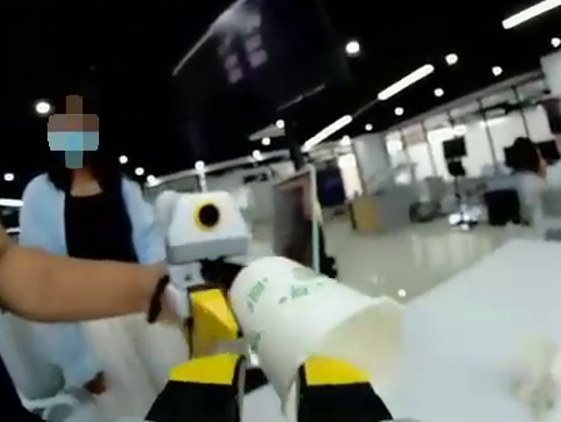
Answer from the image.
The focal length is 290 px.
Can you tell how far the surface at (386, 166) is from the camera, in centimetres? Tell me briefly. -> The z-distance from the camera to the surface at (386, 166) is 591.0 centimetres.
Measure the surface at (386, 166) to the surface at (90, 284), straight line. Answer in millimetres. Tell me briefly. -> The surface at (386, 166) and the surface at (90, 284) sit about 6266 millimetres from each other.
